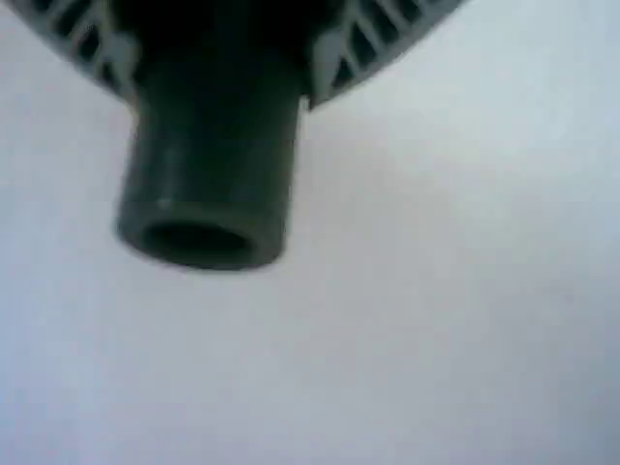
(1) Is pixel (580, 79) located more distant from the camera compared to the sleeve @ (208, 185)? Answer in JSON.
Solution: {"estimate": true}
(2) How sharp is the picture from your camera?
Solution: The picture is blurry and lacks fine detail.
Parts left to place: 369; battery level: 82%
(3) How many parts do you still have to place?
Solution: I still have 369 parts to place.
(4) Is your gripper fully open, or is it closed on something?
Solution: Closed on something
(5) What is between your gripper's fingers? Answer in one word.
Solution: Tube
